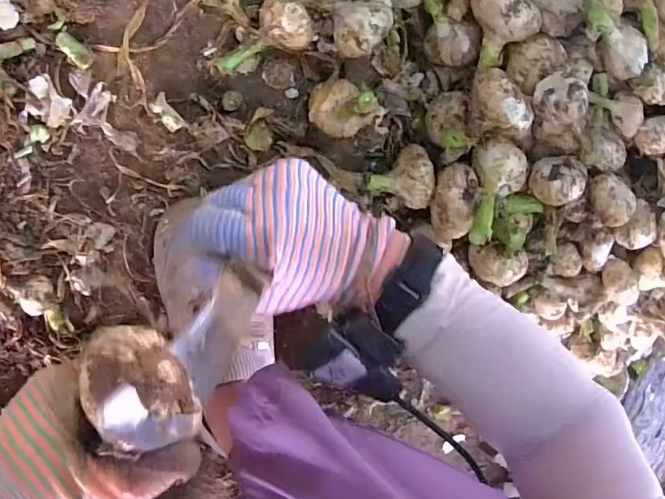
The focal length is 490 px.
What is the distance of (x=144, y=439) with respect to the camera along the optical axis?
0.169 m

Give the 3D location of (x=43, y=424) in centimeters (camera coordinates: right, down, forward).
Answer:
(-11.8, 7.8, 17.3)

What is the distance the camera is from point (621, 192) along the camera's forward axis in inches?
15.97

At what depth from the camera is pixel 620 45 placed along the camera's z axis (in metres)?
0.351

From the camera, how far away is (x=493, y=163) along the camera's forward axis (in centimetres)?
42.0

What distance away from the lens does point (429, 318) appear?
287 millimetres

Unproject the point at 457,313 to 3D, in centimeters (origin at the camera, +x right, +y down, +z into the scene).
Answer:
(7.7, 3.8, 29.0)

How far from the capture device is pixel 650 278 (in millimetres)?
451

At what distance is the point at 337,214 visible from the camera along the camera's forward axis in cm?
29.3

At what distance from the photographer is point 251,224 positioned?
25.1 cm

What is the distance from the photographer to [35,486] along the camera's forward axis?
0.163 metres

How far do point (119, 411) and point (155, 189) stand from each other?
258 millimetres

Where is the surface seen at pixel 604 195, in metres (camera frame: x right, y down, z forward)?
(0.260, -0.045, 0.409)
